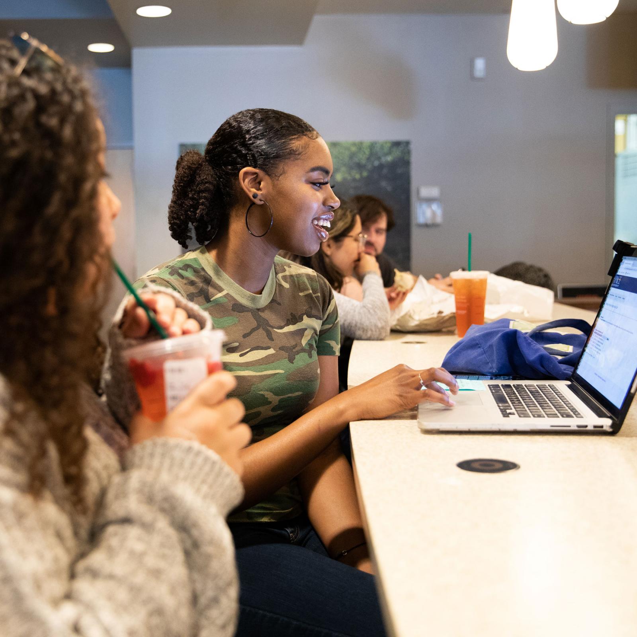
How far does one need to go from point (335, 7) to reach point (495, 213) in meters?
1.83

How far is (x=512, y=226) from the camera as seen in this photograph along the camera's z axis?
16.5ft

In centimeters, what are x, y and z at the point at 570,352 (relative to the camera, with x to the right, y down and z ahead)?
(62, 8, 167)

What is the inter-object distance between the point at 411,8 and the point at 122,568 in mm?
4863

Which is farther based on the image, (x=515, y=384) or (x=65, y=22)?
(x=65, y=22)

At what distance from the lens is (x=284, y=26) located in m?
4.37

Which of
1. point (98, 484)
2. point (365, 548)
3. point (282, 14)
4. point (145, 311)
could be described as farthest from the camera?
point (282, 14)

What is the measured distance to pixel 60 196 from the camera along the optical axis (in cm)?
57

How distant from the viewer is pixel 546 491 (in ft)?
2.68

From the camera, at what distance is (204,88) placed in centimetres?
486

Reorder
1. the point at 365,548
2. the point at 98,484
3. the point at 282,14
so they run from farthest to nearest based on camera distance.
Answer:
1. the point at 282,14
2. the point at 365,548
3. the point at 98,484

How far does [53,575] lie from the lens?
540 mm

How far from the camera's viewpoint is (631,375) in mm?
1015

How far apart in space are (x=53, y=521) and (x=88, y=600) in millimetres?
70

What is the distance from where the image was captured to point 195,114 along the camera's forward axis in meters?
4.88

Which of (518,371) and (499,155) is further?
(499,155)

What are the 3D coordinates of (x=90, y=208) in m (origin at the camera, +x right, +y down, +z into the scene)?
(-0.20, -0.10, 0.61)

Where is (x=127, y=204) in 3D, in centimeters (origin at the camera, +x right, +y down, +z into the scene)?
(-156, -93, 557)

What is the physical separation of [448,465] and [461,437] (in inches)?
5.8

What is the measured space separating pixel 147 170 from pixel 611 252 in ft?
11.4

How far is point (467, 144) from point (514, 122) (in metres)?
0.38

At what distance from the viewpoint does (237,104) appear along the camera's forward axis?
16.1 feet

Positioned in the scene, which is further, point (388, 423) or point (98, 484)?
point (388, 423)
